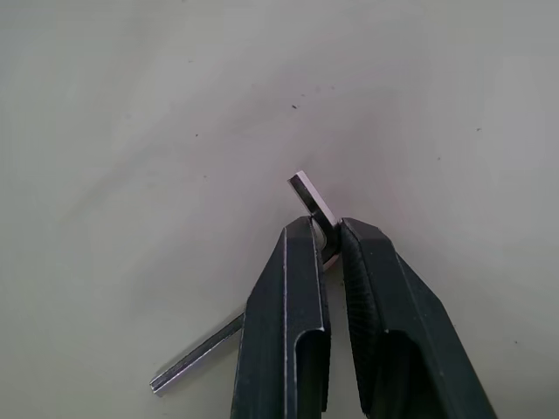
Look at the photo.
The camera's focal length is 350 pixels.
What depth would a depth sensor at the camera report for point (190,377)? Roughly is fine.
10 centimetres.
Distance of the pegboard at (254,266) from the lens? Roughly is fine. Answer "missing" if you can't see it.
missing
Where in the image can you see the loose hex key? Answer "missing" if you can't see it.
(210,341)
